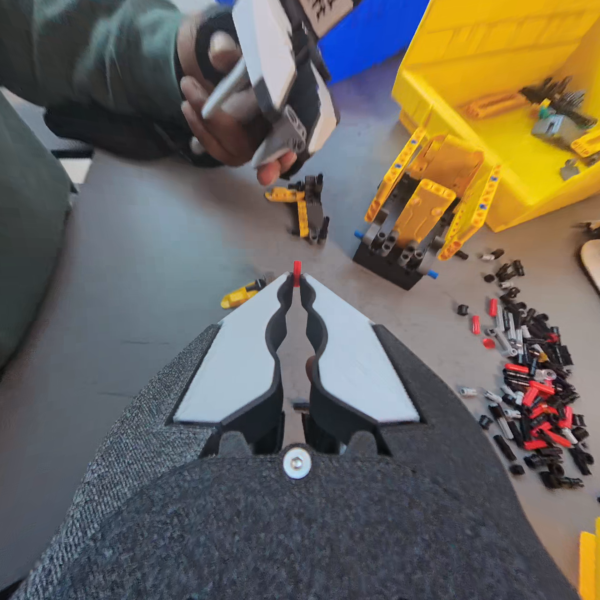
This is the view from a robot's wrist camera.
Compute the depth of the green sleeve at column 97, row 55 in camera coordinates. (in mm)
Estimated at 204 mm.
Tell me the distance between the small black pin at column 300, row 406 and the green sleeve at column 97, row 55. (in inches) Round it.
The distance is about 13 in.
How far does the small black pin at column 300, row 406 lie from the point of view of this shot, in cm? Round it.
18 cm from the camera.
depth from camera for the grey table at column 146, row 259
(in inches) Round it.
Somewhere near 8 in.
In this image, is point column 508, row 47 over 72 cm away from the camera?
no
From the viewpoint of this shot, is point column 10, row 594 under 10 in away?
yes
